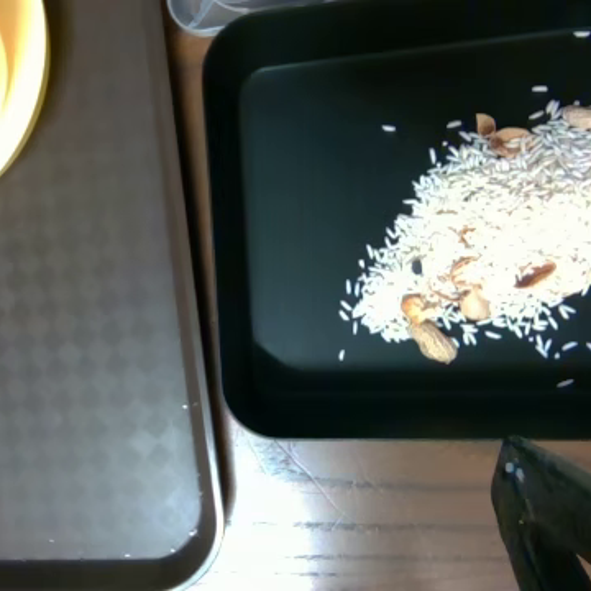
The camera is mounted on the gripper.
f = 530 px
(1) Left/right offset of the black tray at <329, 71> with respect to the end effector, in centimeters?
Solution: Right: 5.2 centimeters
(2) remaining TCP advance to the black tray at <329, 71>, in centimeters?
Solution: Roughly 21.0 centimeters
(3) you need to point at the black tray at <329, 71> - up or down in your camera picture?
Solution: Up
